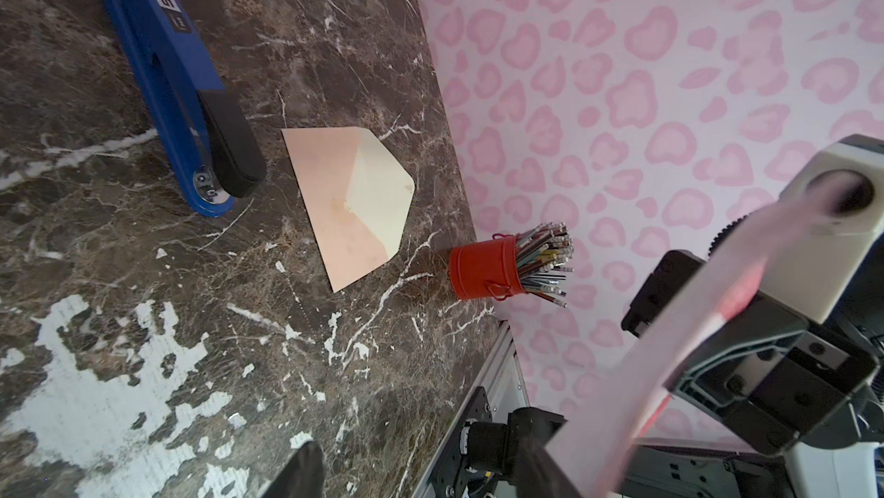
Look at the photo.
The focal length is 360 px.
Along the tool's pointing axis, how far past the tip is the blue stapler at x=219, y=165? Tell me briefly.
18.6 centimetres forward.
how to center the jaws on the blue stapler at x=219, y=165? left or right, up or down, how much
Tell me briefly.
The move is 13.3 centimetres to the left and 2.7 centimetres up.
